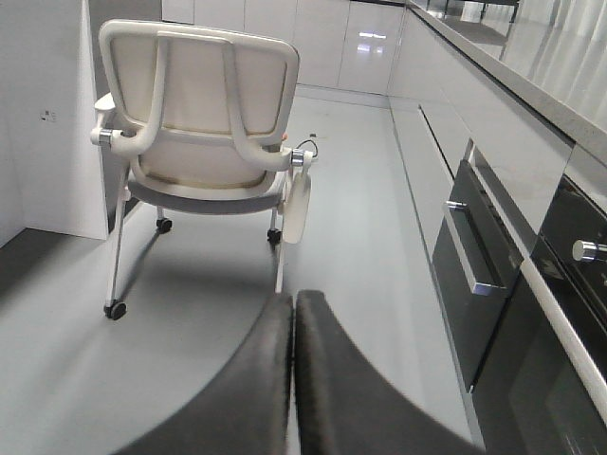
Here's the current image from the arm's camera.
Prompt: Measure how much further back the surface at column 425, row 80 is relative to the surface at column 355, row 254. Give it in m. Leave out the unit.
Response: 0.42

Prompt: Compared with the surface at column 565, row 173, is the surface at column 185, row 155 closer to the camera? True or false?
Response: False

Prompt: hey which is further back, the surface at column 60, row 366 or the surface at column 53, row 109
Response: surface at column 53, row 109

